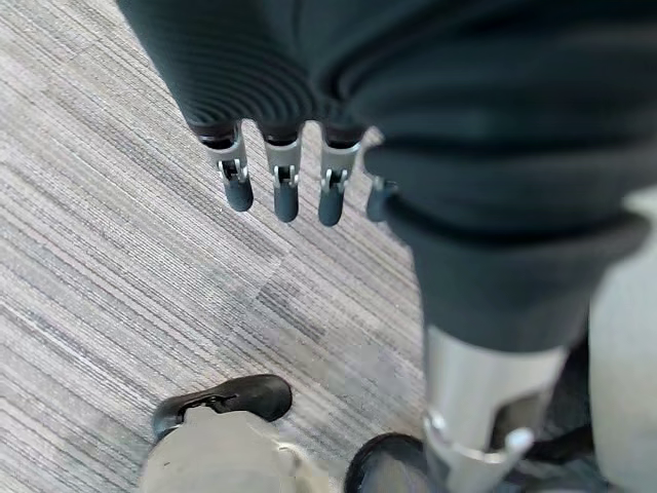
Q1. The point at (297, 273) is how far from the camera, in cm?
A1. 49.1 centimetres

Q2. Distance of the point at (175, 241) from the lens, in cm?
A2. 46.7 centimetres

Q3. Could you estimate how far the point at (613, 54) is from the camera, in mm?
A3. 44 millimetres

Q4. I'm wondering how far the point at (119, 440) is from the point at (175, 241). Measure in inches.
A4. 10.7 inches

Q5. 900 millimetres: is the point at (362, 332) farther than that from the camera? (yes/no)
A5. no

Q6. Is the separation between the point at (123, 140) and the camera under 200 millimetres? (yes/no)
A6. no

